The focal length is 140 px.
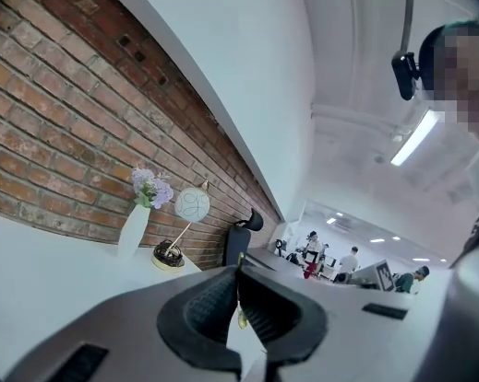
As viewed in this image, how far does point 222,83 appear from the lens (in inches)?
17.84

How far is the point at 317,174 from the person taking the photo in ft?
10.134

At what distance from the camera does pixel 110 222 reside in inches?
15.56

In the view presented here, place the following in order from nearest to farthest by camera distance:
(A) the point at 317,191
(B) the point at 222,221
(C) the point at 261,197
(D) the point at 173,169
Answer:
1. (D) the point at 173,169
2. (B) the point at 222,221
3. (C) the point at 261,197
4. (A) the point at 317,191

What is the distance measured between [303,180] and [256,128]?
9.162ft

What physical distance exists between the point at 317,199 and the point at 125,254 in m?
3.316

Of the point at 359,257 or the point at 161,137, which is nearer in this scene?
the point at 161,137

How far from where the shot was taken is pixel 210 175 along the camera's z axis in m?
0.774

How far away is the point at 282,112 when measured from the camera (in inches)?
37.27

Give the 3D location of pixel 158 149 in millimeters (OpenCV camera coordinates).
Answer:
(-313, -164, 486)

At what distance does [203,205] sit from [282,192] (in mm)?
1353

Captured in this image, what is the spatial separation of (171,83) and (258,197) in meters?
1.239

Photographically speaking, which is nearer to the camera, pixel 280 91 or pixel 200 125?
pixel 200 125

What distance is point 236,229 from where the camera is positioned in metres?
1.060

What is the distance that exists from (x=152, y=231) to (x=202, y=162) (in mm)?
416

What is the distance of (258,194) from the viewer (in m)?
1.443

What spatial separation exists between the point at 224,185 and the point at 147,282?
0.684 m

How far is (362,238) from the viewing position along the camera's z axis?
3.344 m

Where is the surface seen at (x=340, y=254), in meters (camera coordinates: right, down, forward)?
(3.118, 1.914, 3.470)

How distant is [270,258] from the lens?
1811 millimetres

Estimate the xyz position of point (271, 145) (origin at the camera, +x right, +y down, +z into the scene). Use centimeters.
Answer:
(23.5, -33.2, 98.4)

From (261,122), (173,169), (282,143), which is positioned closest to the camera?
(173,169)

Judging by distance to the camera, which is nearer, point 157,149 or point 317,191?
point 157,149
